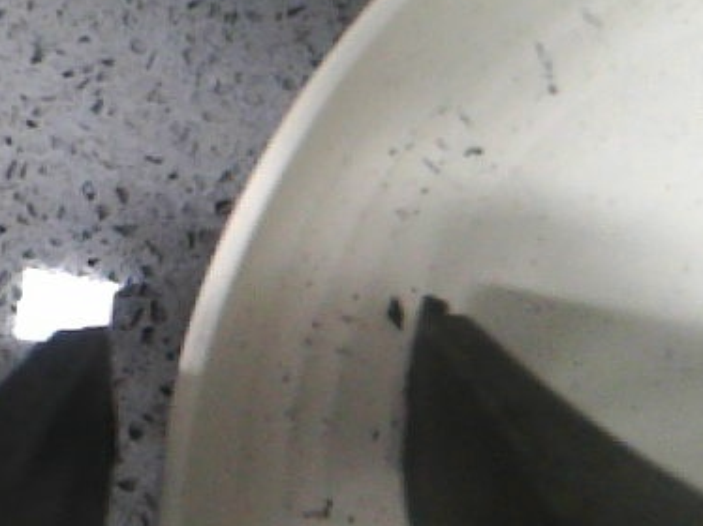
Using depth, how far is the plate at pixel (593, 134) from pixel (318, 402)?
[A] 0.525 m
[B] 0.244 m
[C] 0.053 m
[D] 0.113 m
C
In this picture, how far from the camera is pixel (373, 72)?
[A] 0.056 m
[B] 0.121 m
[C] 0.083 m
B
Which object lies further away from the lens, the plate at pixel (593, 134) or pixel (46, 476)?
[A] pixel (46, 476)
[B] the plate at pixel (593, 134)
B
Find the depth of pixel (668, 134).
[A] 0.129 m
[B] 0.059 m
A
the camera and pixel (683, 519) more than 0.19 m apart?
[A] No
[B] Yes
A
